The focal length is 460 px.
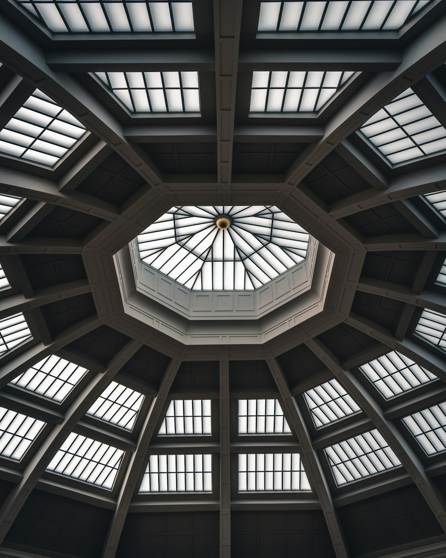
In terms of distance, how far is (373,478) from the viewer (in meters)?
26.3

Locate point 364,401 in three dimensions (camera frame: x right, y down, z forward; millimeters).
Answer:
(7401, 6419, 24156)

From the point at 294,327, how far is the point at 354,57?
1318cm

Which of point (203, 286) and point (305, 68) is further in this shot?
point (203, 286)

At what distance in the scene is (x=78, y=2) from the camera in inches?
442

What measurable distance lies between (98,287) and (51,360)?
5663 mm

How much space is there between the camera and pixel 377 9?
37.8 ft

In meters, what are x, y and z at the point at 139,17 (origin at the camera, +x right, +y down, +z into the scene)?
(-2.11, -6.63, 11.67)

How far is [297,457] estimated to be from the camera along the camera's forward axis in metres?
27.9

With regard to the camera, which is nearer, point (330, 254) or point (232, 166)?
point (232, 166)

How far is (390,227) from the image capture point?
1830cm

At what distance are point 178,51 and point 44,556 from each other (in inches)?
1013

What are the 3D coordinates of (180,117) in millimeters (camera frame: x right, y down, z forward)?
(-1339, -5137, 14641)

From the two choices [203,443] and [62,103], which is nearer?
[62,103]

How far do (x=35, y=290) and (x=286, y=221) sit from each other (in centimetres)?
1200

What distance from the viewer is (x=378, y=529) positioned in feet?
86.2

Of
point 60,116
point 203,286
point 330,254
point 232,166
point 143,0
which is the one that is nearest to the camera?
point 143,0

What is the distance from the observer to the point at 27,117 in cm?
1421

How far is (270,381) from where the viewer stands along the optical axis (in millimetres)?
25781

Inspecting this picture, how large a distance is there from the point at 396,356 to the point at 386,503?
29.7 feet

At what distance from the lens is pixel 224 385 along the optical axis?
25.2 metres

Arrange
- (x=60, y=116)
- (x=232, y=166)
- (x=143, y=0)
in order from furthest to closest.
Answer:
(x=232, y=166) > (x=60, y=116) > (x=143, y=0)

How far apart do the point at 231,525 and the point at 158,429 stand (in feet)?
23.7
